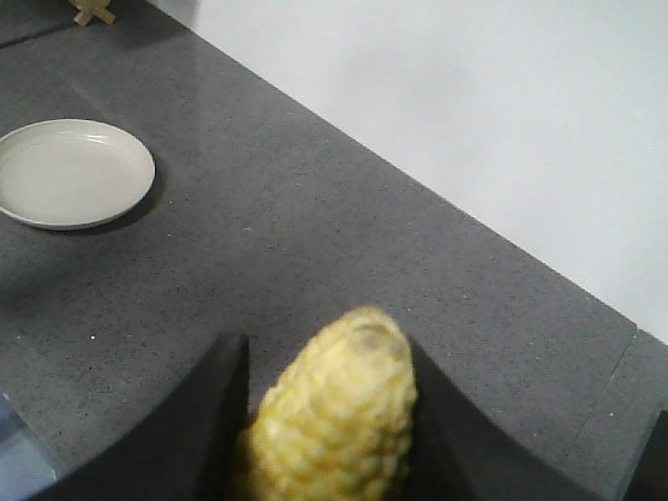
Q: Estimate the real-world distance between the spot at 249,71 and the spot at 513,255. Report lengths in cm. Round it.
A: 52
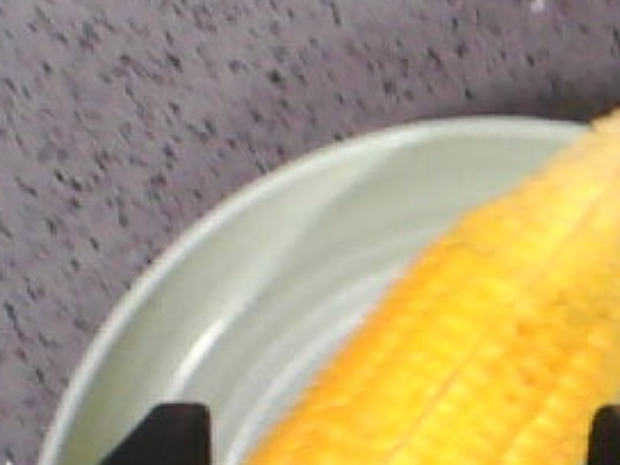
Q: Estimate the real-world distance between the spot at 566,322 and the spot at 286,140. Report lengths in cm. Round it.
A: 9
